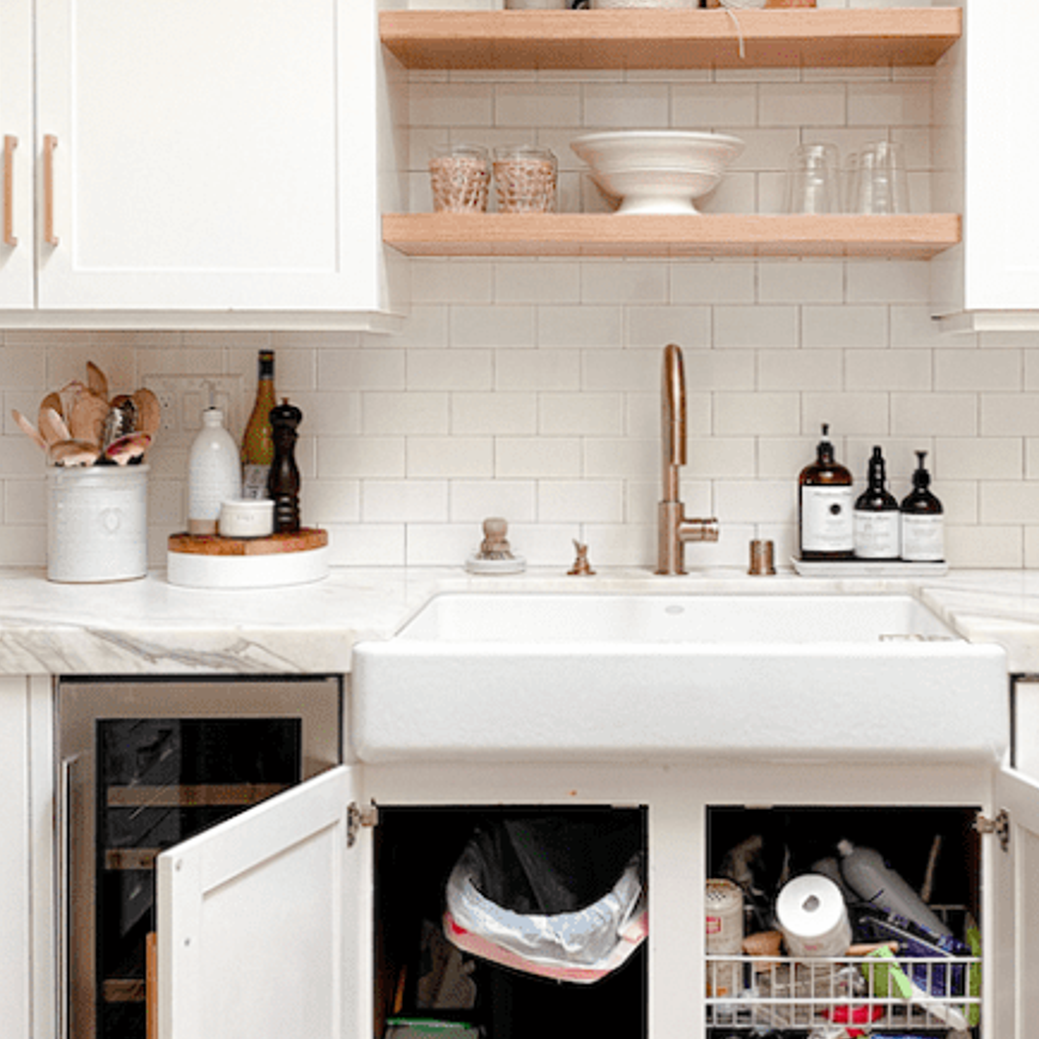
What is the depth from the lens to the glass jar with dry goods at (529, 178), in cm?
228.9
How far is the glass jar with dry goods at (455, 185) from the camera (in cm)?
228.1
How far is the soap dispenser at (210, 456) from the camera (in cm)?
234.2
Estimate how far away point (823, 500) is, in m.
2.422
